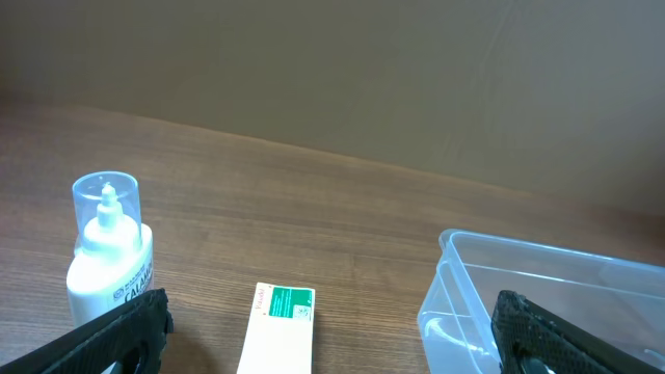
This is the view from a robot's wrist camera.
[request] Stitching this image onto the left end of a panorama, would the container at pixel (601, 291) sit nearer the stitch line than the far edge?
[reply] yes
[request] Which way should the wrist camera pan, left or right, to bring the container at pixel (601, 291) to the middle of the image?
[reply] right
